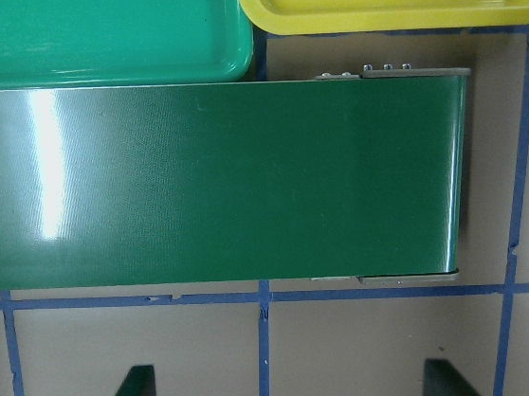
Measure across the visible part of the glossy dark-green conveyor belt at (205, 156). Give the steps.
Real span ≈ 14.7 cm
Opposite edges: (203, 84), (210, 280)
Span in the image = √((210 - 203)² + (280 - 84)²) = 196 px
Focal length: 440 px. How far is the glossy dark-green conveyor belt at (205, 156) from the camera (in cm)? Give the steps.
Distance = focal length × real span / span in the image = 440 × 14.7 / 196 = 33.0 cm
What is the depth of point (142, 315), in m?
0.424
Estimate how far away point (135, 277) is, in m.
0.343
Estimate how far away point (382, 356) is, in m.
0.438
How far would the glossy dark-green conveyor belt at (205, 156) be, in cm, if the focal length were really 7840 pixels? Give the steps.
Distance = focal length × real span / span in the image = 7840 × 14.7 / 196 = 588.0 cm
